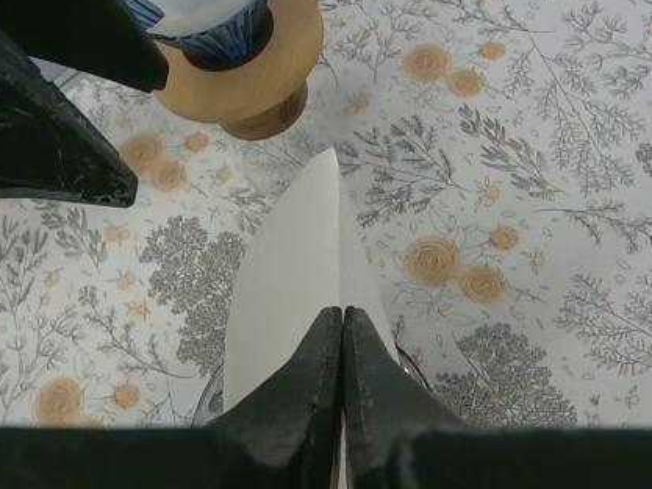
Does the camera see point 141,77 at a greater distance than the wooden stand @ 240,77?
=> No.
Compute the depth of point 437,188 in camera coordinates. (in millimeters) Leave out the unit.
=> 473
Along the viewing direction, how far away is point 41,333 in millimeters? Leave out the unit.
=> 500
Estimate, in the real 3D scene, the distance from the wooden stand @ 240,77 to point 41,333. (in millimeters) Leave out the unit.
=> 280
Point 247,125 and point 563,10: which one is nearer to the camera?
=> point 247,125
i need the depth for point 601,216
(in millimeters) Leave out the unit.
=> 435
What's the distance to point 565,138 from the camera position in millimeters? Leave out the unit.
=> 465
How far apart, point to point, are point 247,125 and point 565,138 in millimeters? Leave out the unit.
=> 244
